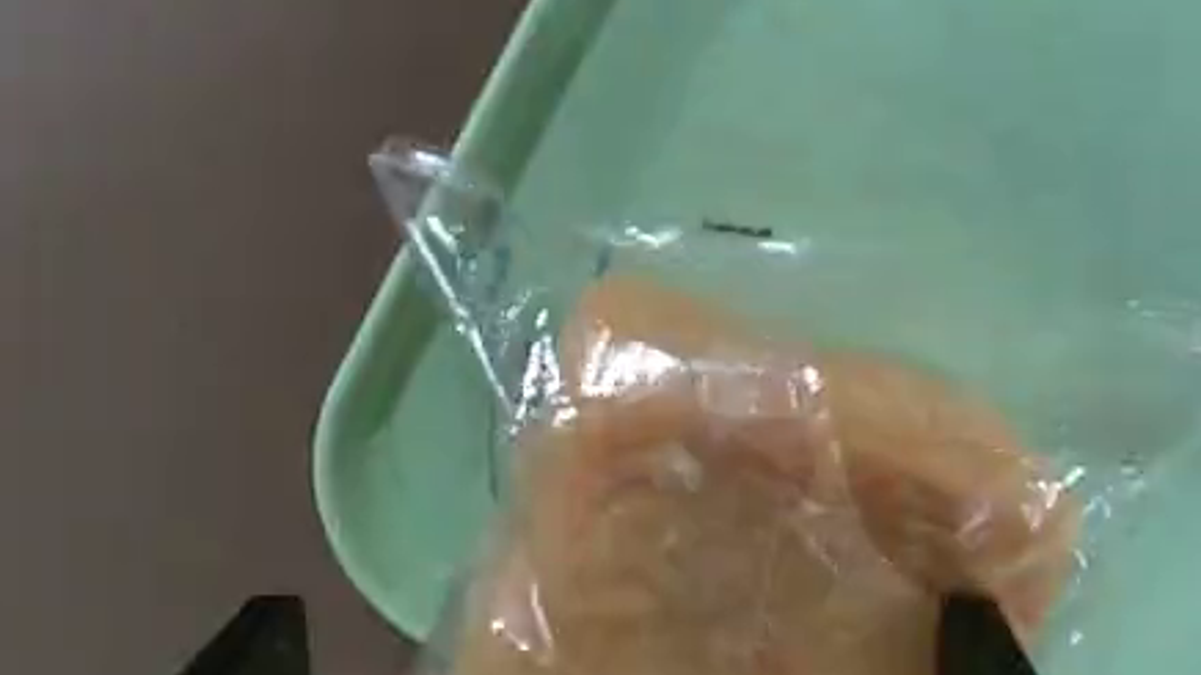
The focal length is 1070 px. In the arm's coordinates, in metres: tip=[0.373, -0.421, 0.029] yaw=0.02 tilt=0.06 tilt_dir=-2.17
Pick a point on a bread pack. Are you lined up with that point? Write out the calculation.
Bread pack: pixel (736, 626)
Spot straight below the gripper: (628, 615)
Offset right in the picture ≈ 0.016 m
Offset up in the picture ≈ 0.005 m
Picture right, in the arm's axes = (cos(yaw), sin(yaw)) = (cos(0.02), sin(0.02)) = (1.000, 0.020)
Picture up, in the arm's axes = (-sin(yaw), cos(yaw)) = (-0.020, 1.000)
Move = offset right × picture right + offset up × picture up = 0.016 × (1.000, 0.020) + 0.005 × (-0.020, 1.000) = (0.016, 0.005) m
New position = tip + move = (0.373, -0.421) + (0.016, 0.005) = (0.389, -0.416) m
Distance to move = √(0.016² + 0.005²) = 0.017 m
Lined up (within 0.02 m)? 0.017 < 0.02, so yes
